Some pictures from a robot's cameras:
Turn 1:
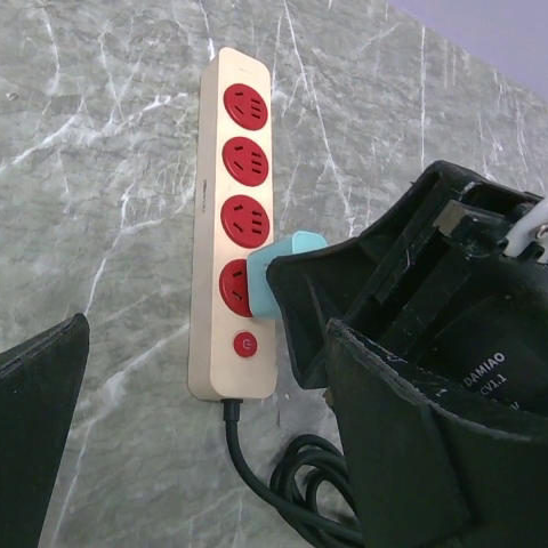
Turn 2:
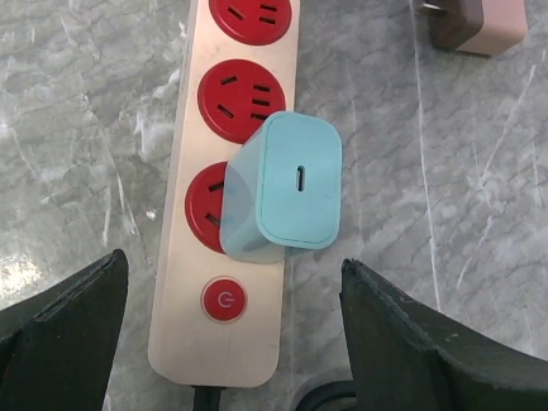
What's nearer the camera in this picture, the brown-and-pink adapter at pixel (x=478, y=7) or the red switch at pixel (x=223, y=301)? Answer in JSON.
{"answer": "red switch"}

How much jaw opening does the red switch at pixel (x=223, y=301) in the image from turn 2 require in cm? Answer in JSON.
{"answer_cm": 1.7}

